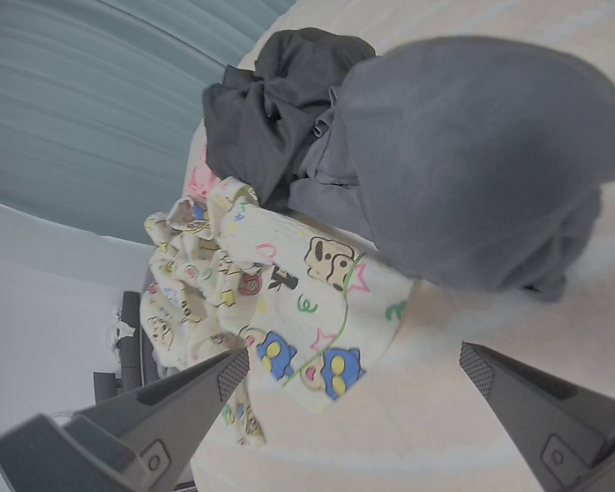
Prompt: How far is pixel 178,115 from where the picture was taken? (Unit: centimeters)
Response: 119.7cm

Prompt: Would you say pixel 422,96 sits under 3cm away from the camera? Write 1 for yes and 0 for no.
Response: 0

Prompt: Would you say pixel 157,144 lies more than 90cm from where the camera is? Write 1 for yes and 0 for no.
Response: 1

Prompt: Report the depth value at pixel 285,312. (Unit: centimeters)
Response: 21.4cm

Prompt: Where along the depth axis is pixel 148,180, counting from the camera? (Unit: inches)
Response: 59.6in

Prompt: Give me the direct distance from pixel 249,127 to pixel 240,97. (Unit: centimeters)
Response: 6.1cm

